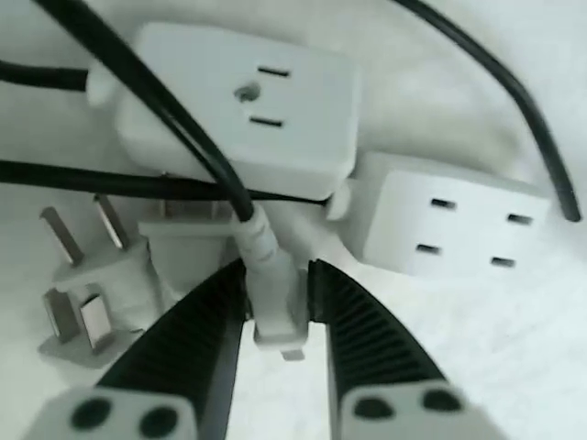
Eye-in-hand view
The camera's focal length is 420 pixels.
Can the hand, opened 14 millimetres, get around the white four-slot outlet at (450, 229)? Reply YES or NO. NO
At what distance from the camera does the white four-slot outlet at (450, 229) appear? Measure in millimetres. Reply in plain English. Roughly 108 millimetres.
I need the length of the white four-slot outlet at (450, 229). Measure in millimetres. Reply in plain English. close to 47 millimetres
the depth at the small white plug at (269, 274)? Measure in millimetres. Reply in plain English. About 106 millimetres.
